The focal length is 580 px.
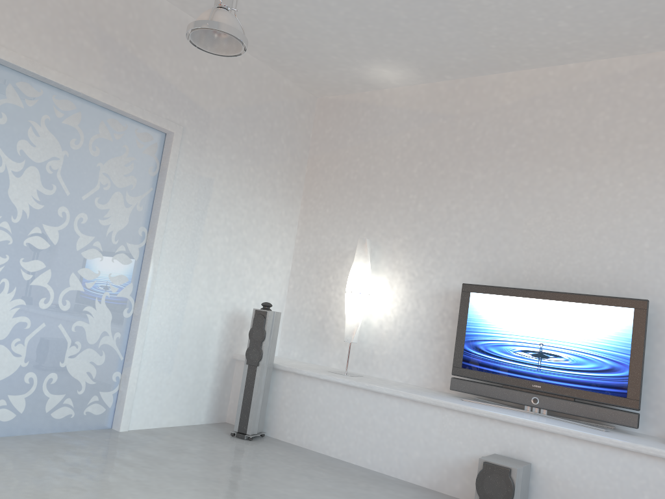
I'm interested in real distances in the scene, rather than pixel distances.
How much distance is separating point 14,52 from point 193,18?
164cm

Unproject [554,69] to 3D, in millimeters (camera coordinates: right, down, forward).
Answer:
(1878, -1526, 4878)

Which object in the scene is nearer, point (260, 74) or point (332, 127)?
point (260, 74)

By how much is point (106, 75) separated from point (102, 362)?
2.21m

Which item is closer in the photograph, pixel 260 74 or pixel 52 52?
pixel 52 52

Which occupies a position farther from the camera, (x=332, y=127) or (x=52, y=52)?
(x=332, y=127)

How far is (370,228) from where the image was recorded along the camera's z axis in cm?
567

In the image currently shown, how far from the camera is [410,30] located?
4644mm

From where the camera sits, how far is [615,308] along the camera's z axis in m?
4.06

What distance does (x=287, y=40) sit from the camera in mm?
5135

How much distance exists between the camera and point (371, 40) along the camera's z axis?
16.1 ft

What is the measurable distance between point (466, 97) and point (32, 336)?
411 centimetres

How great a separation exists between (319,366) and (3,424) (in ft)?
8.70

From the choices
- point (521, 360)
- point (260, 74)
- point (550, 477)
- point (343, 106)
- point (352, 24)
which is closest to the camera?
point (550, 477)

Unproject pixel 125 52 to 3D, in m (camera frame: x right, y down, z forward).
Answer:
(-1.61, -1.53, 4.46)

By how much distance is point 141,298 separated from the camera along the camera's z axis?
4.70m

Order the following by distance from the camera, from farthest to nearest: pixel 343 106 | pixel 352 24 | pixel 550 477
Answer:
pixel 343 106
pixel 352 24
pixel 550 477

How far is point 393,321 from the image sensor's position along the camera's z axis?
17.5 feet

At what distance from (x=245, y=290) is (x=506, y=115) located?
291cm

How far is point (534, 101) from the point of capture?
4.93m

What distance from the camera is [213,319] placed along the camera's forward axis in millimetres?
5322

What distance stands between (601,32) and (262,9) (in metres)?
2.61

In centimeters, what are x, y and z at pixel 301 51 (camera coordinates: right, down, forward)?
(-29, -182, 531)
